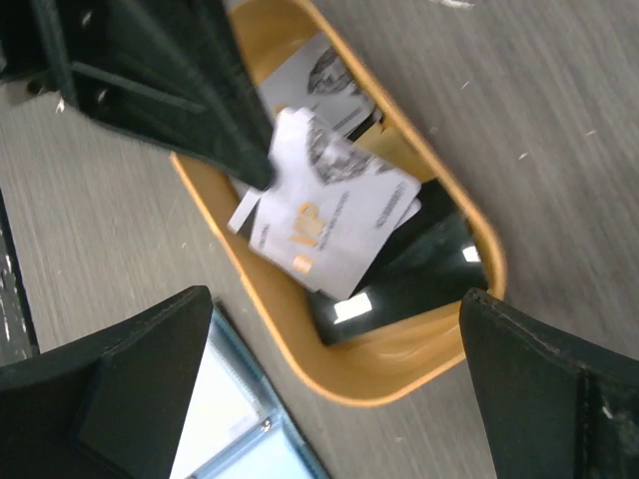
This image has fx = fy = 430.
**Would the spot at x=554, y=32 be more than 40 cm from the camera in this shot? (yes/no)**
no

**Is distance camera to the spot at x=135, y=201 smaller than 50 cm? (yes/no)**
yes

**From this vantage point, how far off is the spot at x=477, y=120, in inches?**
about 7.7 in

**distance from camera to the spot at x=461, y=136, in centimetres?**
about 19.9 cm

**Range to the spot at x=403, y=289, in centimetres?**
about 19.5 cm

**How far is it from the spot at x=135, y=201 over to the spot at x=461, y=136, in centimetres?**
about 21.9 cm

